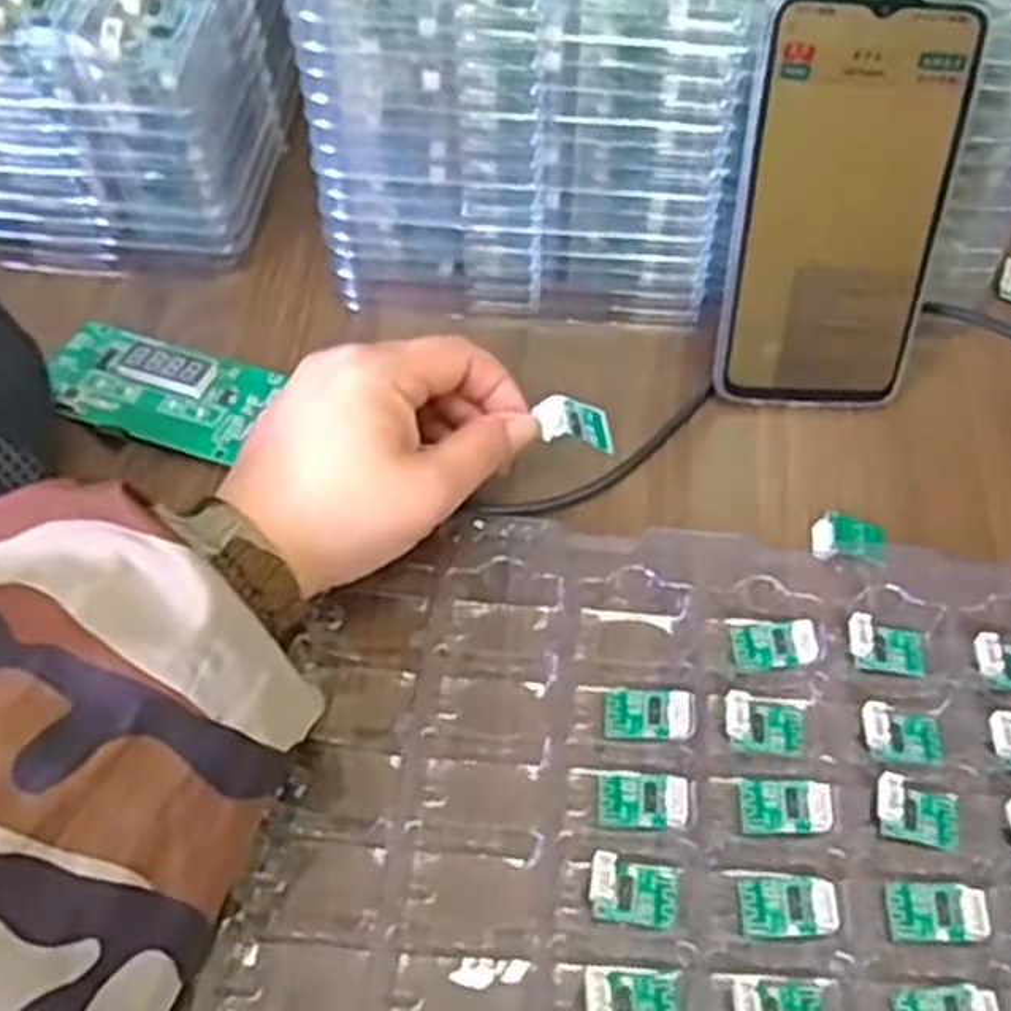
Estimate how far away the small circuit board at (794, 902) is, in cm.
34.2
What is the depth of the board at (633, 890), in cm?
33.8
